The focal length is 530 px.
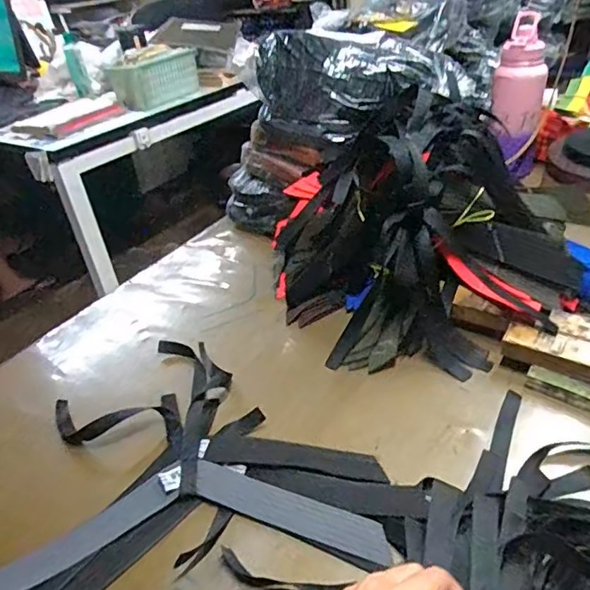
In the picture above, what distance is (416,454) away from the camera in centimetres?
50.3

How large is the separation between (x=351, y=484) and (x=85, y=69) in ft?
5.781

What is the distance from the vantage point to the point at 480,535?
35.3cm

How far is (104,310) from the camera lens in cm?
76.1

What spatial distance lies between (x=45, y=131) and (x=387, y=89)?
1160mm

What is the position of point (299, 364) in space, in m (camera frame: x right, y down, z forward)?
(0.006, 0.085, 0.639)

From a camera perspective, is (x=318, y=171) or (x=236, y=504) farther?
(x=318, y=171)

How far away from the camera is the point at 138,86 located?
62.86 inches

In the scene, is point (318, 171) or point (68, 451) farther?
point (318, 171)

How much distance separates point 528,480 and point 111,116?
1.501m

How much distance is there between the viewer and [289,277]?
72.9cm

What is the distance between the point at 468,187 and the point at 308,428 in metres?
0.332

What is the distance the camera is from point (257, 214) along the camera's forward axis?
0.890 meters

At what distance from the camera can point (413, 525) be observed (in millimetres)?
404

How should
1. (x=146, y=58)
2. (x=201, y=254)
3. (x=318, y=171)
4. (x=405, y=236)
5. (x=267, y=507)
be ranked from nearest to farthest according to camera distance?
(x=267, y=507) → (x=405, y=236) → (x=318, y=171) → (x=201, y=254) → (x=146, y=58)

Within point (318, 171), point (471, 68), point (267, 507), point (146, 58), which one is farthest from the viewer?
point (146, 58)

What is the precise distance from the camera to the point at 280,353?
659mm

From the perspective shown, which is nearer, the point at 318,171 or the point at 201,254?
the point at 318,171

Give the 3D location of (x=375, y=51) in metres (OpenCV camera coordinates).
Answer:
(0.113, -0.339, 0.734)

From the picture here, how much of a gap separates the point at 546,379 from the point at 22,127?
159.7 centimetres

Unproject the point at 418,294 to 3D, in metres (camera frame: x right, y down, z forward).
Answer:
(0.142, 0.000, 0.601)

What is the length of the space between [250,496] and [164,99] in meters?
1.443

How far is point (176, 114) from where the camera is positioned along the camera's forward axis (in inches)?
66.22
